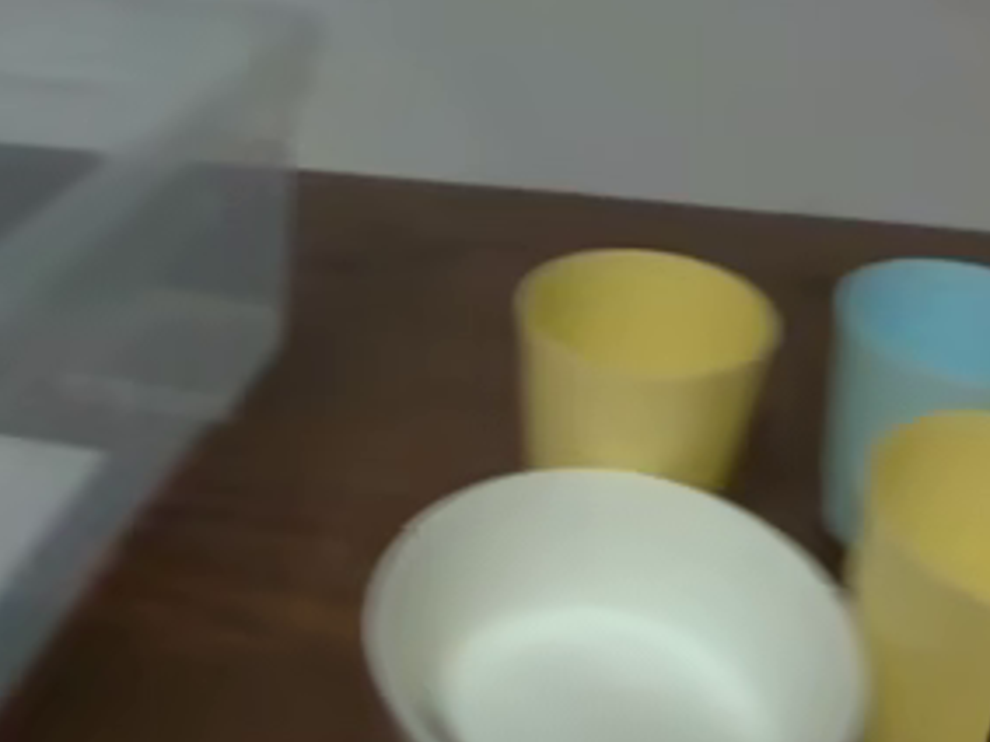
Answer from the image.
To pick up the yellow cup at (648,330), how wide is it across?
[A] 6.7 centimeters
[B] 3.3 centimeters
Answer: A
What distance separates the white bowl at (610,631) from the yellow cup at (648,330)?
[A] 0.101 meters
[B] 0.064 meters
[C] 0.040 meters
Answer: A
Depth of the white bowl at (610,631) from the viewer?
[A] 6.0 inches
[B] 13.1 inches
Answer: B
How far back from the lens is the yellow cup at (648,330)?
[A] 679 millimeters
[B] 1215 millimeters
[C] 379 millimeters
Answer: C
